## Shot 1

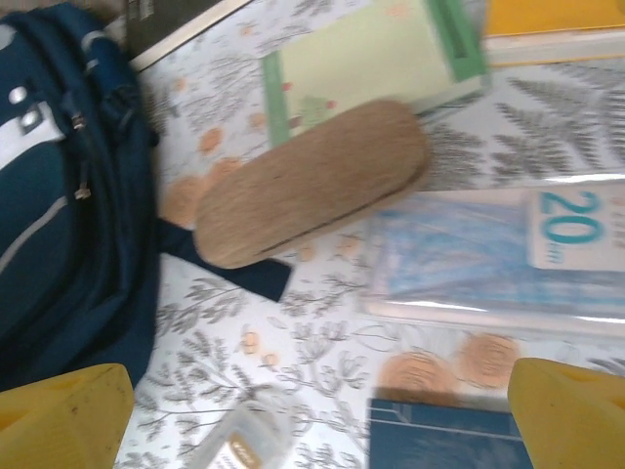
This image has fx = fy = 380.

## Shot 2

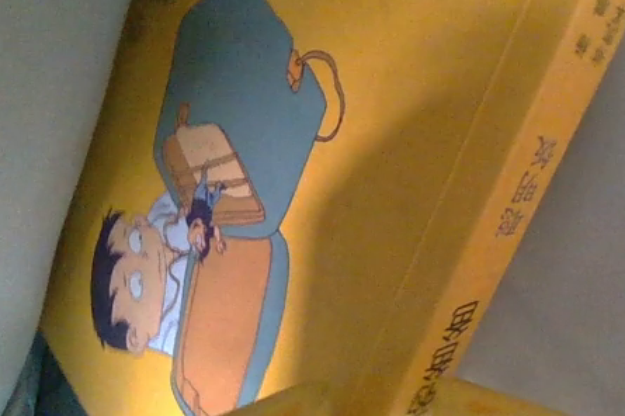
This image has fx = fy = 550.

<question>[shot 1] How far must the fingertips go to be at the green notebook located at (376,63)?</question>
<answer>23.4 centimeters</answer>
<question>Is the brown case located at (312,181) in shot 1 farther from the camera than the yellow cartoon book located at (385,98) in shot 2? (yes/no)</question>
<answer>Yes</answer>
